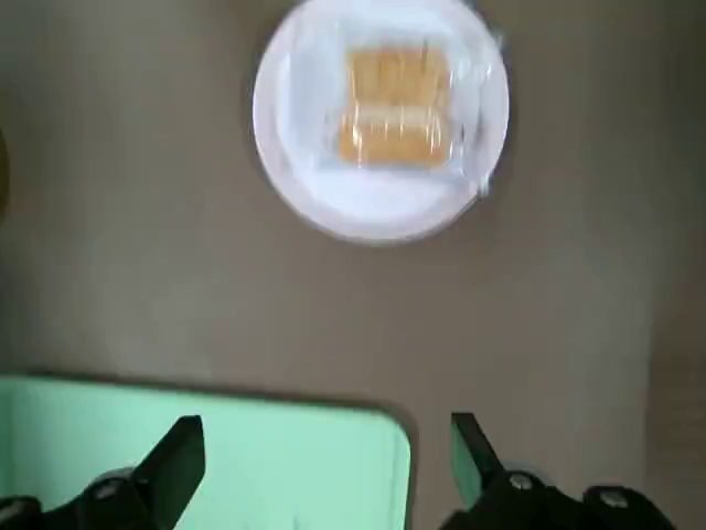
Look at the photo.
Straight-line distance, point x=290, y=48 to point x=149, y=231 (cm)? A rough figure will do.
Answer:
Estimated: 18 centimetres.
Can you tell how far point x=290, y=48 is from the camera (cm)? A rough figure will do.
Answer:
It's 31 centimetres away.
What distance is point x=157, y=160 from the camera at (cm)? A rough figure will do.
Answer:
Estimated at 34 centimetres.
